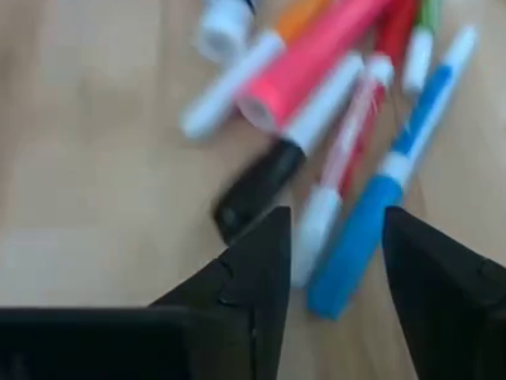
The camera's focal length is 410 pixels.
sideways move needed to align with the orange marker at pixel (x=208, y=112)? 1.6 inches to the left.
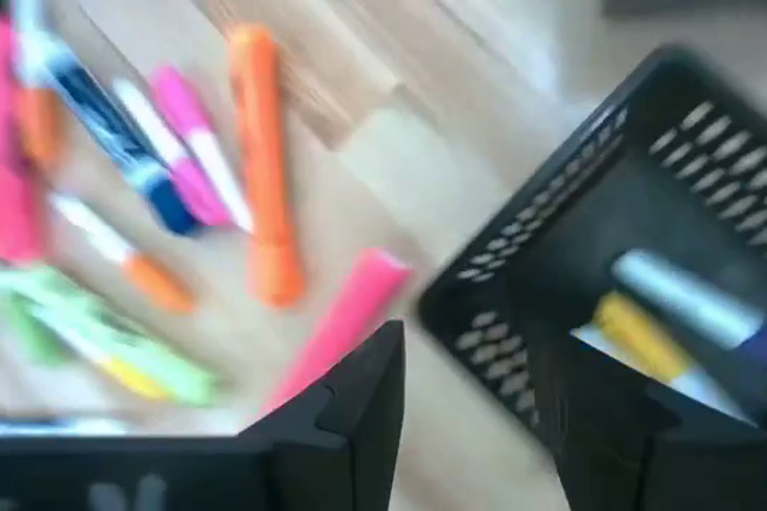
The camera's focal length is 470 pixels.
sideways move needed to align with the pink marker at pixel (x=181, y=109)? 4.8 inches to the left.
